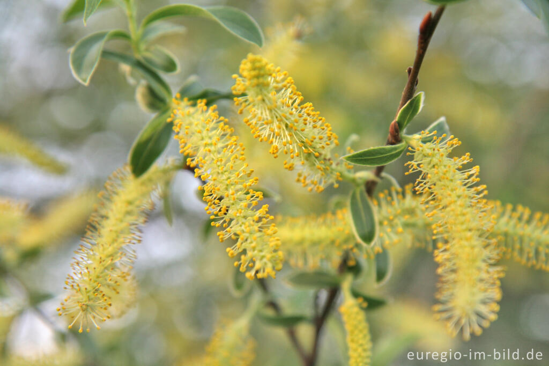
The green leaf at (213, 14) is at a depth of 166 millimetres.
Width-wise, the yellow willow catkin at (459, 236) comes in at 11 millimetres.
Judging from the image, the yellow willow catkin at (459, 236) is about 42 millimetres long.
